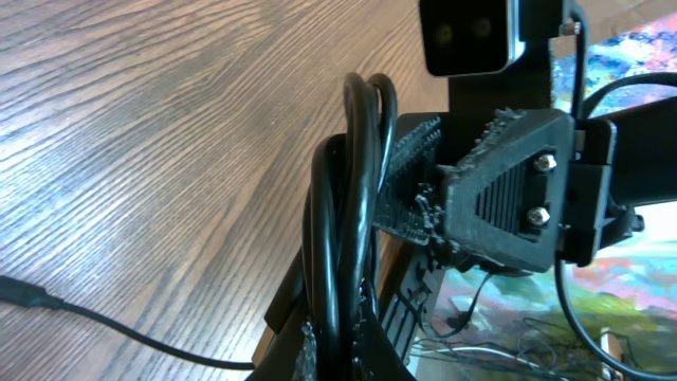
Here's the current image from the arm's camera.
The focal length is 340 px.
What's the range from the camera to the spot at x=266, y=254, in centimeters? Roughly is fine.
31 cm
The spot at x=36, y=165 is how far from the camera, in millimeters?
208 mm
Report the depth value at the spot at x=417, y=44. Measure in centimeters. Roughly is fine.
59 cm
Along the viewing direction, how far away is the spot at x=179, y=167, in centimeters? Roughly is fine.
27 cm
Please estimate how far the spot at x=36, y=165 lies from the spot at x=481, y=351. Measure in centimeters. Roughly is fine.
135 cm
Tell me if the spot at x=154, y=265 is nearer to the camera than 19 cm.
Nope
